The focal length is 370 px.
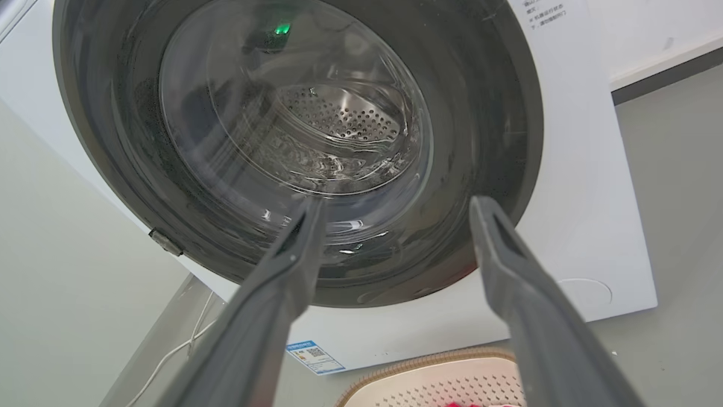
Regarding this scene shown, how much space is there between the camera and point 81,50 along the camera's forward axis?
1.220 ft

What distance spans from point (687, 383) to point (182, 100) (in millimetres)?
713

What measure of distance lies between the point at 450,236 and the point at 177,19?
1.163 feet

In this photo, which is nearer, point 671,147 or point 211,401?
point 211,401

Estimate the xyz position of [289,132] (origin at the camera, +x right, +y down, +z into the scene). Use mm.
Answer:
(-92, -92, 475)

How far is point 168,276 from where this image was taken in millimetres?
1405

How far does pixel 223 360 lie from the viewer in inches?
2.80

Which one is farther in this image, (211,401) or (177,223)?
(177,223)

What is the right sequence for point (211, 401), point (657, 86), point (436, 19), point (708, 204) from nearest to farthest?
1. point (211, 401)
2. point (436, 19)
3. point (708, 204)
4. point (657, 86)

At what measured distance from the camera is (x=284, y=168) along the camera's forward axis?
50.6cm

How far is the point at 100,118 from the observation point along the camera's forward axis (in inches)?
16.41

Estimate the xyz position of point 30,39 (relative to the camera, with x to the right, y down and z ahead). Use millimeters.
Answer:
(-375, -185, 422)

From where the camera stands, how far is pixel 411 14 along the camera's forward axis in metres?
0.281

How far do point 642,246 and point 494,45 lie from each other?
1.149 feet

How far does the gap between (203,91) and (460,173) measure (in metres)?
0.305

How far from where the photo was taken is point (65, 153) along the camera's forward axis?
485mm

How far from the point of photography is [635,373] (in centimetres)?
48.2

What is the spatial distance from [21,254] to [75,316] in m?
0.239

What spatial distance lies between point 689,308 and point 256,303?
2.160 feet

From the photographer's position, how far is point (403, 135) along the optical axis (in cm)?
43.8

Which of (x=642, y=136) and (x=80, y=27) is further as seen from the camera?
(x=642, y=136)

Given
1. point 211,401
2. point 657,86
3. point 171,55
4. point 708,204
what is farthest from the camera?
point 657,86

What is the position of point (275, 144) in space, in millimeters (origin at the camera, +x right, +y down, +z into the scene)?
(-112, -77, 488)
